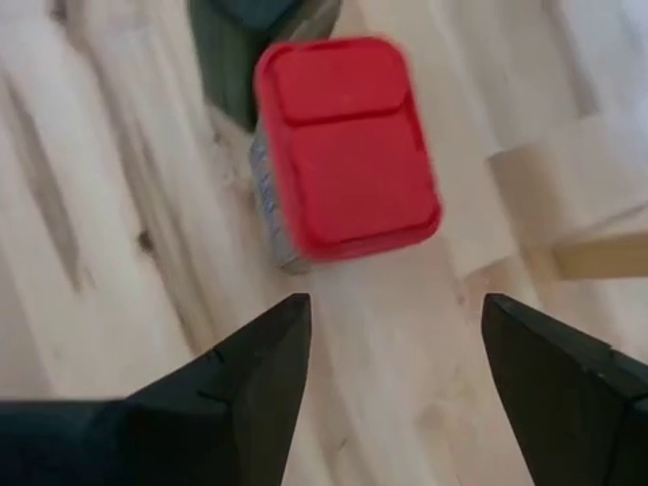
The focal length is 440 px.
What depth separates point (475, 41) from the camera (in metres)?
0.234

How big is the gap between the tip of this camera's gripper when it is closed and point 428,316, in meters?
0.110

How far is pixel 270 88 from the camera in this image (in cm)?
12.2

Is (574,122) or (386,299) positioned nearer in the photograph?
(386,299)

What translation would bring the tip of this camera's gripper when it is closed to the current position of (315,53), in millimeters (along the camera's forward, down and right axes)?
(18, -73, -22)

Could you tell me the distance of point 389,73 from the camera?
0.422ft

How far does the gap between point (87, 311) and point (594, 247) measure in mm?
225

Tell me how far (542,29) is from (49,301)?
0.283m

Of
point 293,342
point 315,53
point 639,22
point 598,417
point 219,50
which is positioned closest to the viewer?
point 598,417

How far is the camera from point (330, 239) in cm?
11.9

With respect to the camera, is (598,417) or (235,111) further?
(235,111)

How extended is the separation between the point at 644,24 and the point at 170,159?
29.2 centimetres

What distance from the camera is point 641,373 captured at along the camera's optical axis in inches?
2.46

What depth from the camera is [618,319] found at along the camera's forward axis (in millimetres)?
231

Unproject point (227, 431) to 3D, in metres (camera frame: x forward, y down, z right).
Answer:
(0.056, 0.024, -0.012)

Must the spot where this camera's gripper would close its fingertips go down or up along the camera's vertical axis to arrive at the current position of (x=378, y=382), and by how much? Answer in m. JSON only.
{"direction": "down", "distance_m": 0.046}

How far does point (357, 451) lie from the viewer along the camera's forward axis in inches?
7.82

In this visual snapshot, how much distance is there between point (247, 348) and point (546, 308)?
0.650 feet

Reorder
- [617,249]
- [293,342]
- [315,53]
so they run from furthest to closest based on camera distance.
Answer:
[617,249] → [315,53] → [293,342]

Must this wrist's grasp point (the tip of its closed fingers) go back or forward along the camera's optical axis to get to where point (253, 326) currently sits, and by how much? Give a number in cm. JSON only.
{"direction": "back", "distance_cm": 2.3}

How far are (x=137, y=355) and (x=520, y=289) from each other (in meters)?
0.184

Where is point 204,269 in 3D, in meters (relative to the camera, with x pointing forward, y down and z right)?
(0.196, 0.011, -0.051)

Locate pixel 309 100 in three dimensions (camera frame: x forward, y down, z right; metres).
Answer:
(0.122, -0.039, -0.004)

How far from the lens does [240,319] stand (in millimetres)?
196

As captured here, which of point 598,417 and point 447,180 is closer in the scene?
point 598,417

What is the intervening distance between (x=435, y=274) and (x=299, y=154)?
0.393 feet

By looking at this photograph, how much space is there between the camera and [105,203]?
7.54 inches
